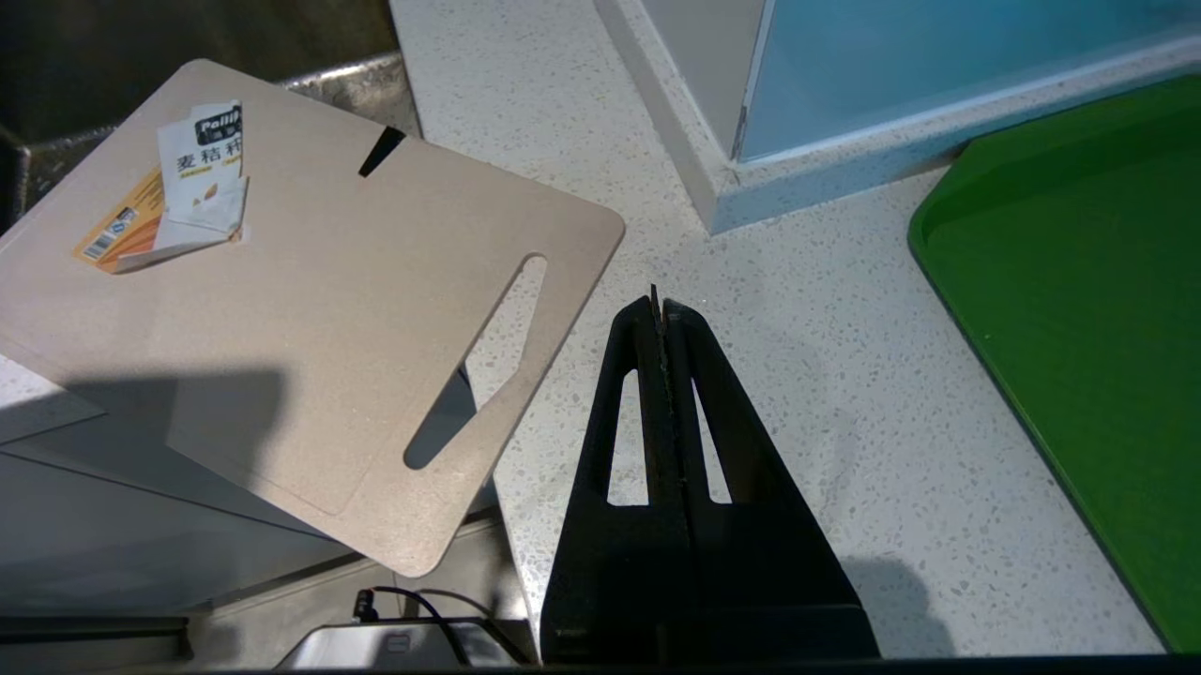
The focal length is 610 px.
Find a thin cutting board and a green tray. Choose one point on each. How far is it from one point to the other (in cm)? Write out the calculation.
Thin cutting board: at (277, 345), depth ≈ 35.9 cm
Green tray: at (1056, 223), depth ≈ 37.7 cm
Difference in the image plane ≈ 48.7 cm
Depth difference = 37.7 − 35.9 = 1.8 cm
Distance = √(difference in the image plane² + depth difference²) = √(48.7² + 1.8²) = 48.7 cm
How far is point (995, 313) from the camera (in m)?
0.350
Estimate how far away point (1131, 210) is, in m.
0.379
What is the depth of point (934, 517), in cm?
30.0
